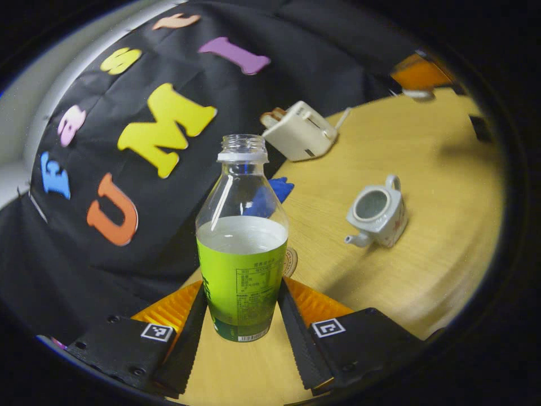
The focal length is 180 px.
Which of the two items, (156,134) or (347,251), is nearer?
(347,251)

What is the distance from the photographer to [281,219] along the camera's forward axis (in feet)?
0.339

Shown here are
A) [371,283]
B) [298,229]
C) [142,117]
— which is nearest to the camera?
[371,283]

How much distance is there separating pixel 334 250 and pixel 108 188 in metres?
0.790

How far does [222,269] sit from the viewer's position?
8.9cm

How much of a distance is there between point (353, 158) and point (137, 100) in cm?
76.7

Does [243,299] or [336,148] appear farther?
[336,148]

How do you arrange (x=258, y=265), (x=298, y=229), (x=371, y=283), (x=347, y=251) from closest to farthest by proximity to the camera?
(x=258, y=265), (x=371, y=283), (x=347, y=251), (x=298, y=229)

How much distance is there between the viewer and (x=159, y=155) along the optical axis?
1.670 feet

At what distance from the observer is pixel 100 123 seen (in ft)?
1.309

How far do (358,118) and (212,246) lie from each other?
617 mm

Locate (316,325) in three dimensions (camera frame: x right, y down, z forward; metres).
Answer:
(0.027, 0.067, 0.066)

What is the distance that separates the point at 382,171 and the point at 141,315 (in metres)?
0.385

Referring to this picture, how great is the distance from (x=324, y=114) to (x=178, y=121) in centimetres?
56.4

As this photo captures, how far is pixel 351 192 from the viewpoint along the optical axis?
32.1 centimetres

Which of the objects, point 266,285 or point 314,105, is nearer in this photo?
point 266,285

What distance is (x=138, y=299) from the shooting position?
550 millimetres

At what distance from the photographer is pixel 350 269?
0.213 meters

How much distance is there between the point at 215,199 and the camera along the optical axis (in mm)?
98

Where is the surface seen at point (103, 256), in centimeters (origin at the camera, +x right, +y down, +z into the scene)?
(-74.6, 28.4, 50.7)

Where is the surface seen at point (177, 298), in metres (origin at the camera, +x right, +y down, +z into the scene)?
(-0.060, 0.074, 0.093)

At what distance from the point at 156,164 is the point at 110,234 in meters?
0.419

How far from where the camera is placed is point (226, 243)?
0.289 feet
